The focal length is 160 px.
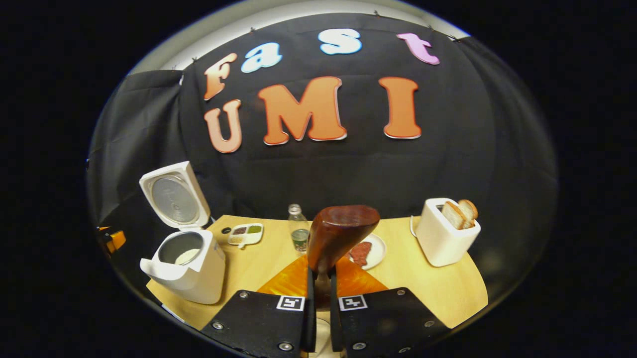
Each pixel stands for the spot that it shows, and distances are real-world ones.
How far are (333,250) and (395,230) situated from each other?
59.3 centimetres

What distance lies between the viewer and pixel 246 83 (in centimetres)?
61.2

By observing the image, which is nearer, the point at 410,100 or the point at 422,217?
the point at 422,217

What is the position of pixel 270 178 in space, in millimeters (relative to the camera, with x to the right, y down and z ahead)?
(-244, -24, 783)

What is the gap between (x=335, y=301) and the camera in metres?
0.063

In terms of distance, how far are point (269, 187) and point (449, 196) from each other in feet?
3.196

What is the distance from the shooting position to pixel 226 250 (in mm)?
527

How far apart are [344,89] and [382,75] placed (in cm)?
20.8

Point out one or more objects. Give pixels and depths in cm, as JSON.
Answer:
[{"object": "spoon", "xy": [339, 233], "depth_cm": 6.8}]

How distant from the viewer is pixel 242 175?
825 mm

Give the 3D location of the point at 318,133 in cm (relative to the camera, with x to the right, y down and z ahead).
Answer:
(-0.4, -24.0, 65.3)

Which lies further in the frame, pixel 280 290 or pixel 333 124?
pixel 333 124

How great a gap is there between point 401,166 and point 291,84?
0.653 meters

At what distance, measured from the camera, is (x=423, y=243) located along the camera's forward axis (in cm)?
40.2

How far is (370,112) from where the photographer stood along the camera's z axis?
58.8 cm

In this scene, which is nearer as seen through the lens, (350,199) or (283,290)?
(283,290)

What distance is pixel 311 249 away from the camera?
86 millimetres

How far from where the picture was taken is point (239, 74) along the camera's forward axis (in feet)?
1.955
